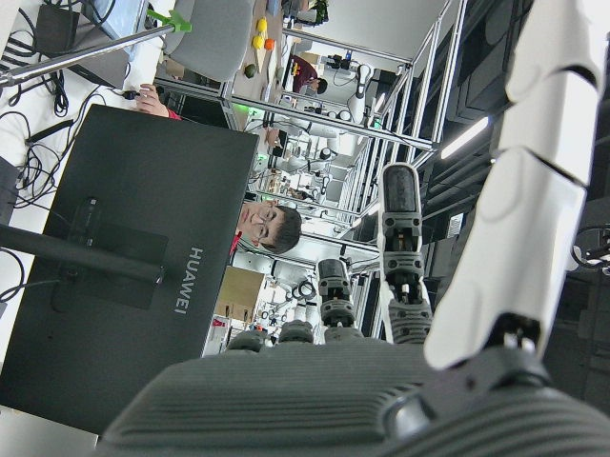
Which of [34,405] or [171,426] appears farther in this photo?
[34,405]

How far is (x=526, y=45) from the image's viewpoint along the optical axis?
15.3 centimetres

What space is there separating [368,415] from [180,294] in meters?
0.63

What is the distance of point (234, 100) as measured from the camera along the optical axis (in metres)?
2.40

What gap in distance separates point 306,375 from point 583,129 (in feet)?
0.38

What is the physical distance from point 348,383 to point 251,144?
25.99 inches

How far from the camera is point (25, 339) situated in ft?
2.38

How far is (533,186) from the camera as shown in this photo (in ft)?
0.34

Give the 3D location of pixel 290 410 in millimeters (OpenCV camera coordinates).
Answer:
(-5, 51, 126)

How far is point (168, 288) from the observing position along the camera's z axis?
0.71 meters

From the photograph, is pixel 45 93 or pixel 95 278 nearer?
pixel 95 278

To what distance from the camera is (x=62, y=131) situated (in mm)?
914

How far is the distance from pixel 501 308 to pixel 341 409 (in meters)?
0.06

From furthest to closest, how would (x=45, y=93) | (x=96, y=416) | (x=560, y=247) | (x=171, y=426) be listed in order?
1. (x=45, y=93)
2. (x=96, y=416)
3. (x=171, y=426)
4. (x=560, y=247)

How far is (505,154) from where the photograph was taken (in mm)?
131

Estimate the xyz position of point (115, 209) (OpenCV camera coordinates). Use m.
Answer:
(-0.322, -0.037, 0.746)

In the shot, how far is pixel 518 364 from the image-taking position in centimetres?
8.8

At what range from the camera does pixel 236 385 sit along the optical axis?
5.39 inches

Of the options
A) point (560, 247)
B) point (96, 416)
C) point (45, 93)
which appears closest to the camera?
point (560, 247)

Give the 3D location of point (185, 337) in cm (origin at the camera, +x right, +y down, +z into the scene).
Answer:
(-19.2, 16.8, 70.2)

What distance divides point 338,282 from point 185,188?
52.6cm
